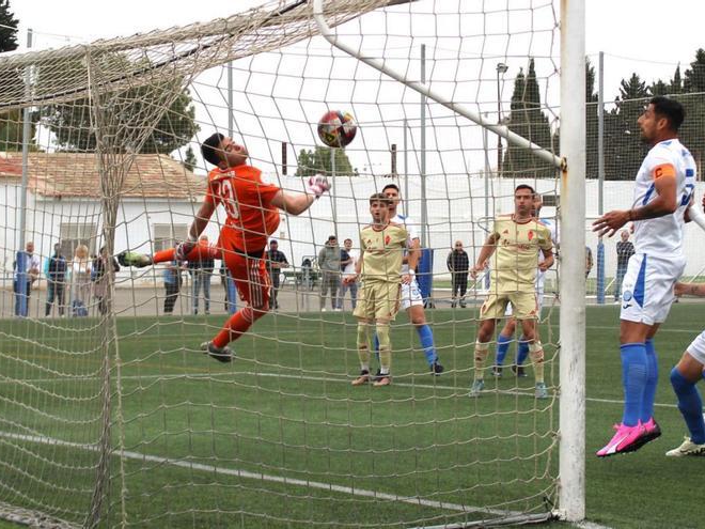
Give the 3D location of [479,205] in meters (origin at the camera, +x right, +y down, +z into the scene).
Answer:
(0.73, -0.34, 6.50)

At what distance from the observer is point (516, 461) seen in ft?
22.0

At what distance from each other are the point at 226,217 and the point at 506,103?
2277 mm

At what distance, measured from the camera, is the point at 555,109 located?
18.1 feet

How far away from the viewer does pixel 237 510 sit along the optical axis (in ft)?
18.5

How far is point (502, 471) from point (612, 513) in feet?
3.62

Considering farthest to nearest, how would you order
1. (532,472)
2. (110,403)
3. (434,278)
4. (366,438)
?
(434,278)
(366,438)
(532,472)
(110,403)

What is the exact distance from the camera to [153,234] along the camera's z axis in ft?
20.3

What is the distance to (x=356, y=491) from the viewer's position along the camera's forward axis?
6.07 meters

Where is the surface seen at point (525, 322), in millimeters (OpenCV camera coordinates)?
(1327, 444, 8642)

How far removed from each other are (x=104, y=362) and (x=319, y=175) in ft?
5.01

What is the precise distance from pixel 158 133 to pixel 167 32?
0.51 meters

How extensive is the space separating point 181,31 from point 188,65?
186 millimetres

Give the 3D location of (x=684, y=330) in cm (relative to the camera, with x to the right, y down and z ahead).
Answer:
(558, 111, 1895)

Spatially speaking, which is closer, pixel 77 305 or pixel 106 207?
pixel 106 207

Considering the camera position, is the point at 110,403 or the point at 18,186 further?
the point at 18,186

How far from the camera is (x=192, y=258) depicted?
7.83m

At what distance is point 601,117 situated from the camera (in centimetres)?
3189

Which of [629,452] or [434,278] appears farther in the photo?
[434,278]

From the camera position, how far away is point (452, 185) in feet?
20.5

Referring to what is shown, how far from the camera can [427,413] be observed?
8961 millimetres

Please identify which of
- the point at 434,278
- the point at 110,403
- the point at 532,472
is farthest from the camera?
the point at 434,278

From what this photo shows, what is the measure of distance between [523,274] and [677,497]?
7.72ft
